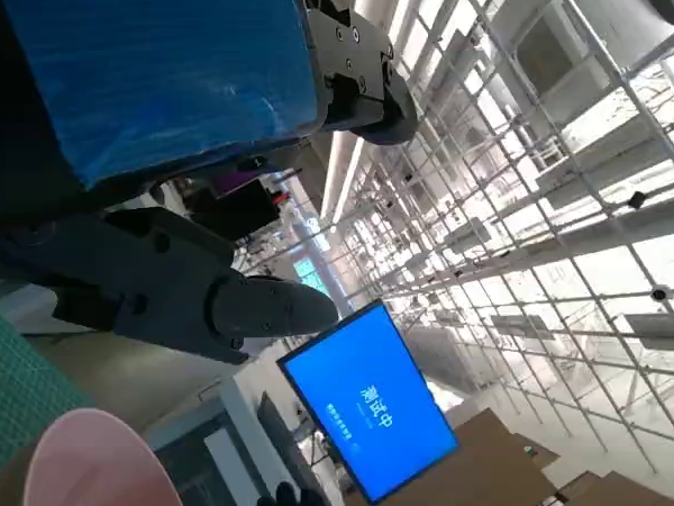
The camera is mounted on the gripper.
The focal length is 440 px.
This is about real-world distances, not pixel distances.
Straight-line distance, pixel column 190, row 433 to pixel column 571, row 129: 2.7m.
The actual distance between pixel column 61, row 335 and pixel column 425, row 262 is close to 4.5m.
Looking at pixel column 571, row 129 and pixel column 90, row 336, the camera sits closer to pixel column 90, row 336.
